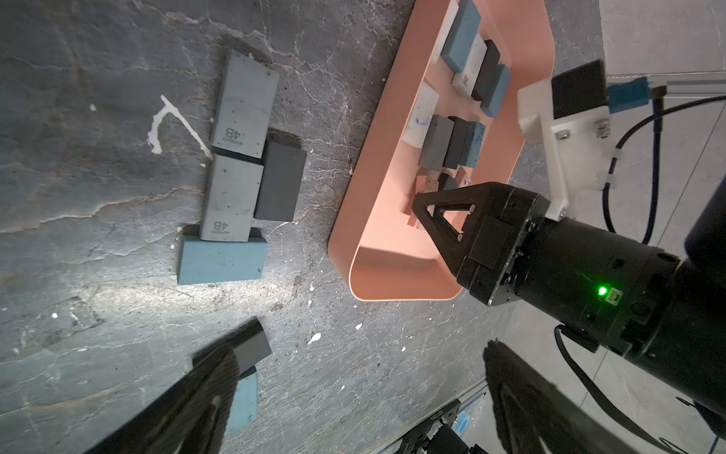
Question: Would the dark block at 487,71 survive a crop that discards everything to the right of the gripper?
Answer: no

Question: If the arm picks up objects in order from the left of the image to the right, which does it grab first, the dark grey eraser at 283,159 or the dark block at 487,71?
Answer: the dark grey eraser

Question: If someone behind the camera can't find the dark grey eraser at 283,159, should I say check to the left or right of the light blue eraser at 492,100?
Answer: left

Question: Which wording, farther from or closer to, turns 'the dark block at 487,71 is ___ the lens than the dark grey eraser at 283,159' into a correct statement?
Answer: farther from

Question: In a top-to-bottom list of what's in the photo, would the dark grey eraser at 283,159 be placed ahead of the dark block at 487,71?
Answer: no

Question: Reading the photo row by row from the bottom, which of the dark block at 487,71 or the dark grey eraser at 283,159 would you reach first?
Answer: the dark grey eraser

